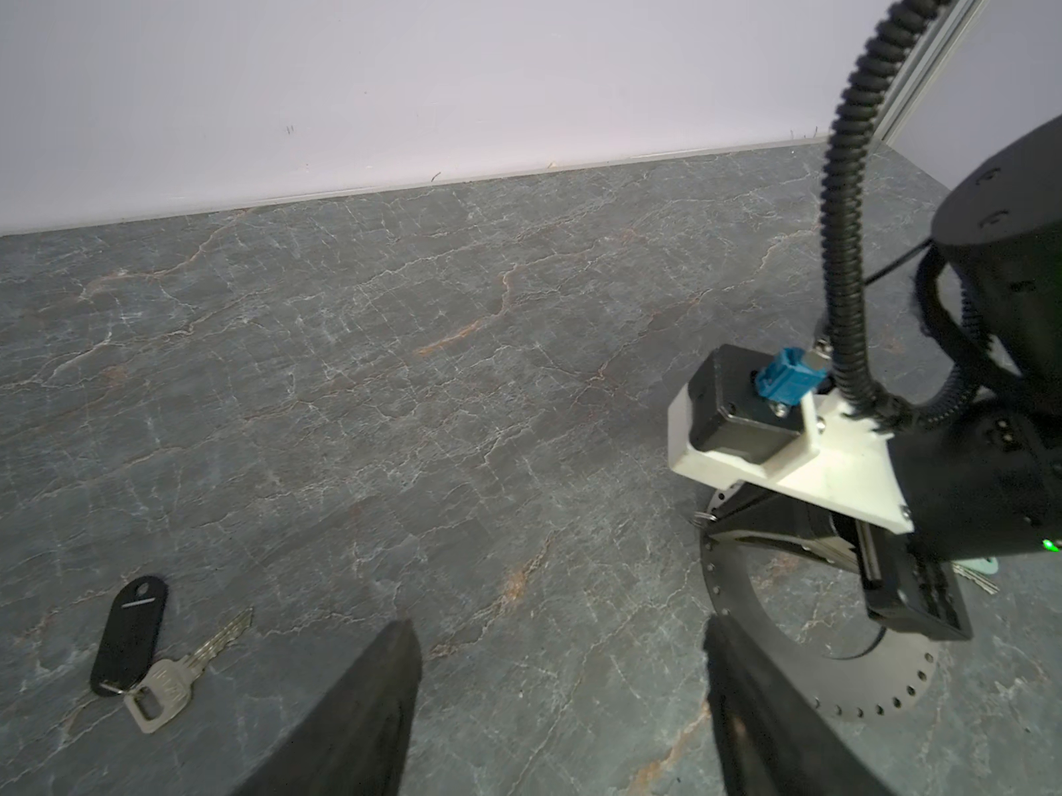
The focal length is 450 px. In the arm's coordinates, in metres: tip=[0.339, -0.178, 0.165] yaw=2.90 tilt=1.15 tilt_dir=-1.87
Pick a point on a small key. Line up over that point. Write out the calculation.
Small key: at (166, 684)
Where the gripper would land: (508, 722)
Offset right in the image ≈ -0.155 m
Offset up in the image ≈ 0.013 m
Image right, in the arm's axes = (cos(yaw), sin(yaw)) = (cos(2.90), sin(2.90)) = (-0.971, 0.239)
Image up, in the arm's axes = (-sin(yaw), cos(yaw)) = (-0.239, -0.971)
Move = offset right · image right + offset up · image up = -0.155 · (-0.971, 0.239) + 0.013 · (-0.239, -0.971) = (0.147, -0.050) m
Goal = tip + move = (0.339, -0.178) + (0.147, -0.050) = (0.486, -0.228) m
Length of the move = √(0.147² + (-0.050)²) = 0.155 m
Already lined up (within 0.02 m)? 0.155 ≥ 0.02, so no
